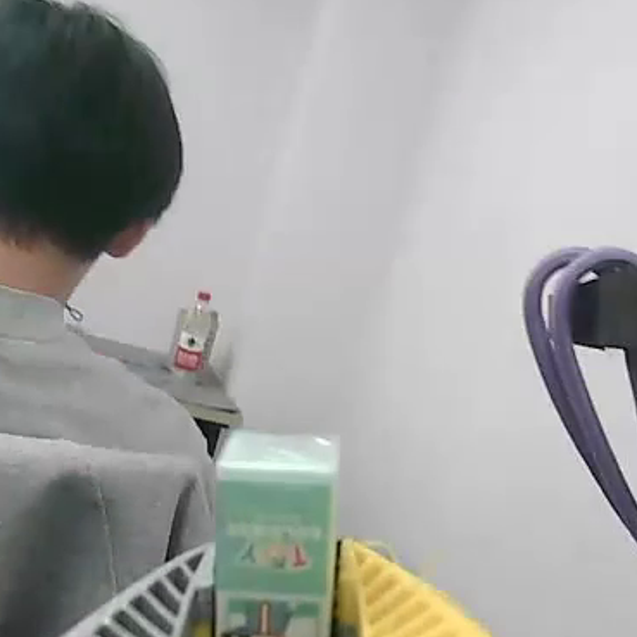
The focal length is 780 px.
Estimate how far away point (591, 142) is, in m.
1.25
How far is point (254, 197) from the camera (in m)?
1.96
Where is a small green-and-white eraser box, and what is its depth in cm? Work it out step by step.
Position in the image: (275, 491)
Edge pixels: (217, 607), (332, 610)
Size in pixels = √((332 − 217)² + (610 − 607)²) = 115 px
True size ≈ 1.7 cm
Depth = focal length × true size / size in pixels = 780 × 1.7 / 115 = 11.5 cm
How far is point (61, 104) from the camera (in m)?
0.54
